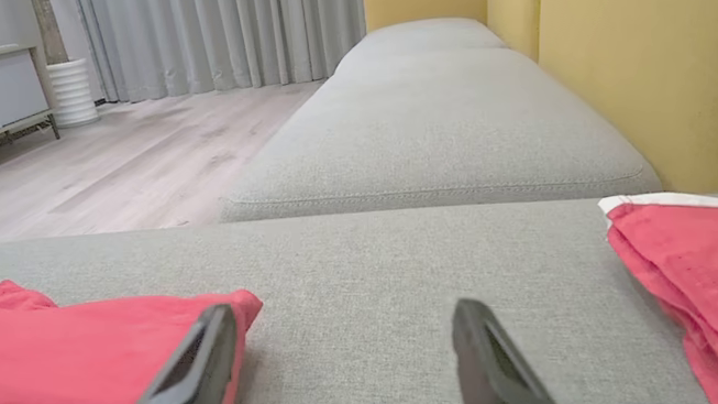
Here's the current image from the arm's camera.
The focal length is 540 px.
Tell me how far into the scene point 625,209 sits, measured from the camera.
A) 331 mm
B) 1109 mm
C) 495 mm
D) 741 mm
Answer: A
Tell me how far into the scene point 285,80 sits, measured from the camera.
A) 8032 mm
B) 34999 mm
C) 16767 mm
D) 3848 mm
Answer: D
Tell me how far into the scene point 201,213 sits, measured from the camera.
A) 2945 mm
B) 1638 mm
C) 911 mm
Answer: B
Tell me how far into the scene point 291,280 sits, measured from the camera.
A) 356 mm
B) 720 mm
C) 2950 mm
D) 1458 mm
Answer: A
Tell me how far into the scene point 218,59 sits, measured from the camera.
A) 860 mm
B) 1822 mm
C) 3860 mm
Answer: C
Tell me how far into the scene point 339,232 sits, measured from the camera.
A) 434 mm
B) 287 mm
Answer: A
